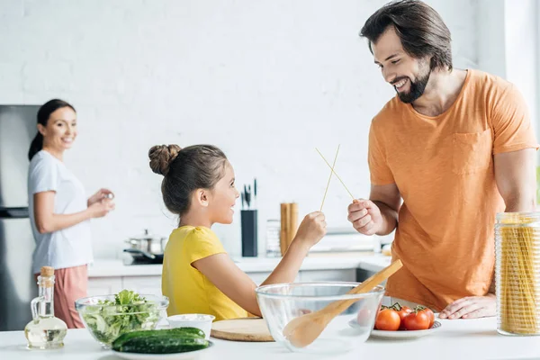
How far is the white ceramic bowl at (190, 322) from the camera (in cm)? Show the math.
Edge pixels: (167, 317), (211, 327)
Real span ≈ 9.9 cm
Span in the image = √((211 - 167)² + (327 - 317)²) = 45 px
Focal length ≈ 700 px
Distance = focal length · real span / span in the image = 700 · 9.9 / 45 = 154.0 cm
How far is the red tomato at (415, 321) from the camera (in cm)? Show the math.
Edge pixels: (402, 320), (430, 320)
Real span ≈ 6.2 cm
Span in the image = 430 - 402 = 28 px
Distance = focal length · real span / span in the image = 700 · 6.2 / 28 = 155.0 cm
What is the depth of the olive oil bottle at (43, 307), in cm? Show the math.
Edge pixels: (46, 266), (46, 349)
Real span ≈ 17.9 cm
Span in the image = 349 - 266 = 83 px
Distance = focal length · real span / span in the image = 700 · 17.9 / 83 = 151.0 cm
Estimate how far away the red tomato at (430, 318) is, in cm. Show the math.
Edge pixels: (424, 307), (431, 327)
Real span ≈ 4.7 cm
Span in the image = √((431 - 424)² + (327 - 307)²) = 21 px
Distance = focal length · real span / span in the image = 700 · 4.7 / 21 = 156.7 cm
